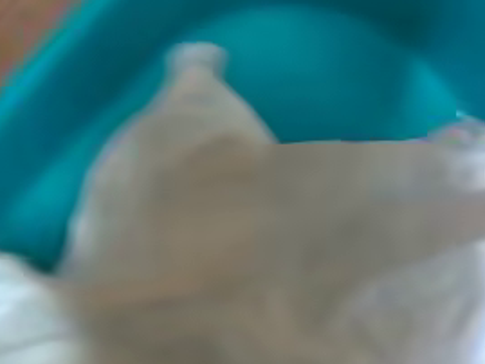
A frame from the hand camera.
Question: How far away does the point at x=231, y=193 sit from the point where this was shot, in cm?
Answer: about 10.8 cm

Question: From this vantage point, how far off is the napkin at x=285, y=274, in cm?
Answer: about 10.3 cm

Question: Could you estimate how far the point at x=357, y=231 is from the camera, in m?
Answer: about 0.102 m

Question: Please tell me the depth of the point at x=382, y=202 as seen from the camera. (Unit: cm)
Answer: about 10.3 cm

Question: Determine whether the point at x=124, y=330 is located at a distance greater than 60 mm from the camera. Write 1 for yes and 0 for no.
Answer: 1

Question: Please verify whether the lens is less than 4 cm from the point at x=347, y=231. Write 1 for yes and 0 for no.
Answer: 0

